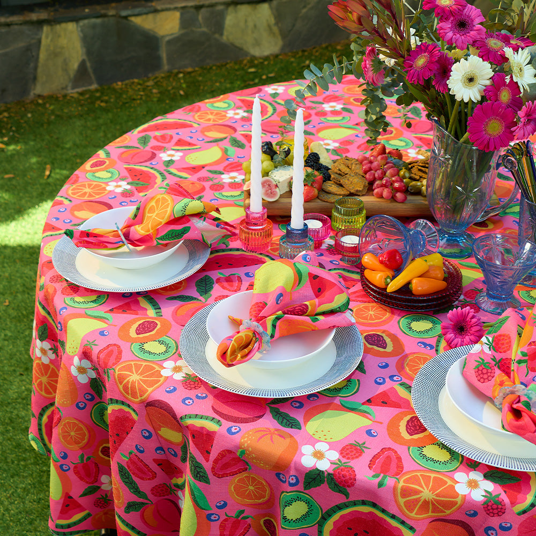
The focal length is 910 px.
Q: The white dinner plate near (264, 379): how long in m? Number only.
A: 0.26
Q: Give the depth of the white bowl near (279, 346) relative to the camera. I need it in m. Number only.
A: 1.39
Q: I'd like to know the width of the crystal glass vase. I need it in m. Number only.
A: 0.16
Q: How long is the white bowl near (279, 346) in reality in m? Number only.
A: 0.18
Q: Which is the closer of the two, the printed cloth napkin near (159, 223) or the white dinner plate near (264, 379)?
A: white dinner plate
